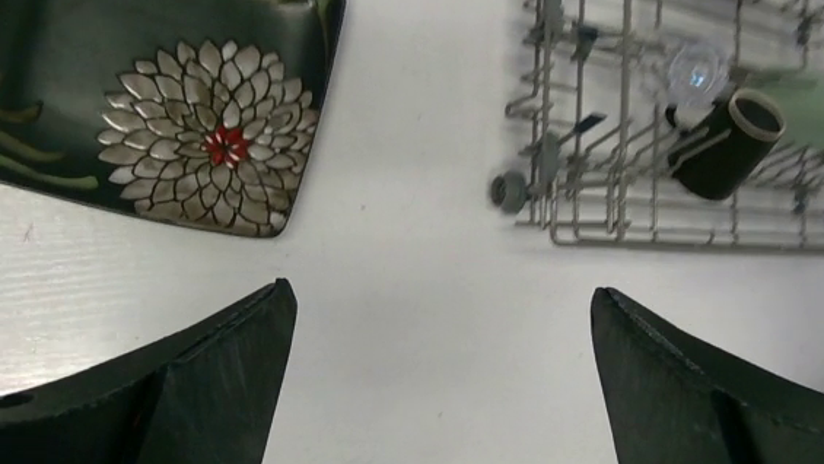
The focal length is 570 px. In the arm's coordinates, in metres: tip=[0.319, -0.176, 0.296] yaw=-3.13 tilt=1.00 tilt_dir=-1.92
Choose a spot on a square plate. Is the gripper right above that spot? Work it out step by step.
Square plate: at (169, 38)
Going straight down, the gripper lands at: (262, 259)
Gap right in the image ≈ -0.062 m
Gap up in the image ≈ 0.141 m
Image right, in the arm's axes = (cos(yaw), sin(yaw)) = (cos(-3.13), sin(-3.13)) = (-1.000, -0.012)
Image up, in the arm's axes = (-sin(yaw), cos(yaw)) = (0.012, -1.000)
Move = gap right × image right + gap up × image up = -0.062 × (-1.000, -0.012) + 0.141 × (0.012, -1.000) = (0.064, -0.140) m
New position = tip + move = (0.319, -0.176) + (0.064, -0.140) = (0.383, -0.316) m
Distance to move = √(0.064² + (-0.140)²) = 0.154 m
Lined up (within 0.02 m)? 0.154 ≥ 0.02, so no
